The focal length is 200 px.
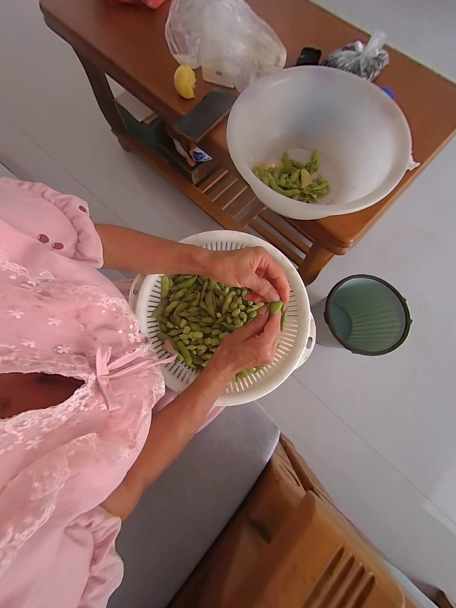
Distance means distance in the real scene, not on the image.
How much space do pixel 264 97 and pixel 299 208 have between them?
9.95 inches

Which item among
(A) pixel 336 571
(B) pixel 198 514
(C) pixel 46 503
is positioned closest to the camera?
(C) pixel 46 503

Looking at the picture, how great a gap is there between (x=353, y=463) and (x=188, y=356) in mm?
719

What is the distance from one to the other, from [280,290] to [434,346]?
0.939 metres

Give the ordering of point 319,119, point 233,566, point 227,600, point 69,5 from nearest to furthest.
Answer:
1. point 227,600
2. point 233,566
3. point 319,119
4. point 69,5

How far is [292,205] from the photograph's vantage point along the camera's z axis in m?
0.357

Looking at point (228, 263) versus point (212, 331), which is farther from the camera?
point (212, 331)

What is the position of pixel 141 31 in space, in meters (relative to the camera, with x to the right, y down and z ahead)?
(-0.239, -0.752, 0.561)

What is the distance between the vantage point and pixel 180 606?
0.306 meters

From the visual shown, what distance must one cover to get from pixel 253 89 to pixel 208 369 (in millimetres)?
514

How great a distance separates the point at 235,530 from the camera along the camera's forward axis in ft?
1.042

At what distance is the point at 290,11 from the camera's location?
63.6 cm

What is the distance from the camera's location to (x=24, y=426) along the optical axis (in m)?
0.144

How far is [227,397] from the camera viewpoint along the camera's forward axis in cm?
31.8

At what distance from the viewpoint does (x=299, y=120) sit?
0.441m

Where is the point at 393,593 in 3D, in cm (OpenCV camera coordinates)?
(16.8, 29.4, 20.6)

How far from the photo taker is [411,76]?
53.0 centimetres

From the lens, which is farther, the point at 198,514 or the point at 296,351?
the point at 198,514

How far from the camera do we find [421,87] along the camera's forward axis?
20.84 inches

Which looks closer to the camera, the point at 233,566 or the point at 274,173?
the point at 233,566

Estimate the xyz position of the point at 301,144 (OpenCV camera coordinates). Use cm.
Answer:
(16.9, -36.5, 46.6)

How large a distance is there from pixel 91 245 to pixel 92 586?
0.334 meters

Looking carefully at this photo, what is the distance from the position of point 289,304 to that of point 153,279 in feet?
0.769
